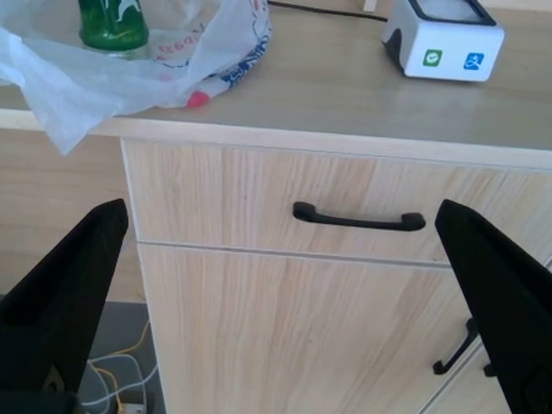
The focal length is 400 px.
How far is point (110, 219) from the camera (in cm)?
11.4
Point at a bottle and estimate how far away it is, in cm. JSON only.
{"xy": [115, 31], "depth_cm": 37.9}
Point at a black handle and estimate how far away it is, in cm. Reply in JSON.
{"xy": [411, 222], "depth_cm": 38.6}
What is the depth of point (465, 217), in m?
0.117
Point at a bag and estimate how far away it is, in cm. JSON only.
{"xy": [15, 47], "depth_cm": 26.3}
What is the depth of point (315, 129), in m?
0.338
